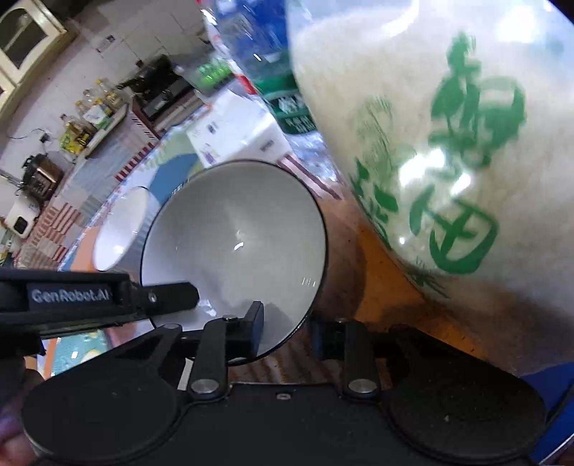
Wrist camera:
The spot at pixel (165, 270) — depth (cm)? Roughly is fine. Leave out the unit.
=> 16
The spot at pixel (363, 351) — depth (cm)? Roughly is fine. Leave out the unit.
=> 7
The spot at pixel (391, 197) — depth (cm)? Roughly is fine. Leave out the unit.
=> 7
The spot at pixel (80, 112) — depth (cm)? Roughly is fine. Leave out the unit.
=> 104
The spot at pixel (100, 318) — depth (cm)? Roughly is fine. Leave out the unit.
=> 8
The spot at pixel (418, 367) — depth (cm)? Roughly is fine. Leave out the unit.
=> 6
